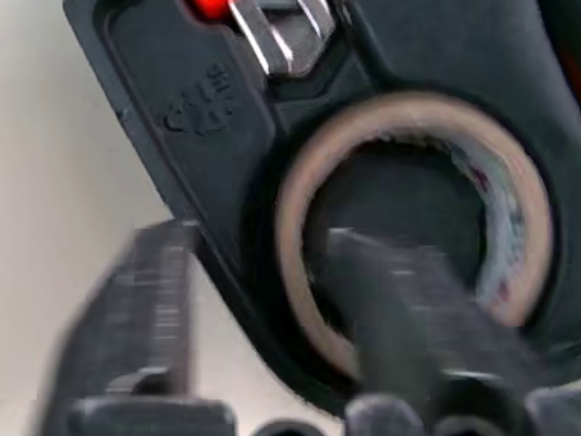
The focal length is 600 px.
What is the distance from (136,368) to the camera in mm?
66

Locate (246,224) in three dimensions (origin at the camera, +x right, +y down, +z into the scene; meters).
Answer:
(-0.009, 0.001, 0.115)

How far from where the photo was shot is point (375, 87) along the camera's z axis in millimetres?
120

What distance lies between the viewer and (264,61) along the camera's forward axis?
116 millimetres

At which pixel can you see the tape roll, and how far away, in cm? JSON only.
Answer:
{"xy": [505, 191], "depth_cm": 11.4}

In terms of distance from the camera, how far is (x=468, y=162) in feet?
0.39

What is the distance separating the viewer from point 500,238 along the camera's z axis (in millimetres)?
116

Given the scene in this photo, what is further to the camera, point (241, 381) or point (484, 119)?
point (241, 381)

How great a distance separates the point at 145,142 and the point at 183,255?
1.33 inches

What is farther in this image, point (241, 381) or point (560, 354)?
point (241, 381)

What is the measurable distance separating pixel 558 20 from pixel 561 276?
4.9cm

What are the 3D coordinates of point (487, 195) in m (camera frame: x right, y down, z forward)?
(0.037, -0.004, 0.119)

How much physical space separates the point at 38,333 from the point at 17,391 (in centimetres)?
1.5

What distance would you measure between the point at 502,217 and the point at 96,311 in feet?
0.25

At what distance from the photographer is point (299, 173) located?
11.3 centimetres

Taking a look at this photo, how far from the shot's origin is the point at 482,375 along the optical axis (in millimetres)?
69

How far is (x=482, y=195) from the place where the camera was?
0.12m
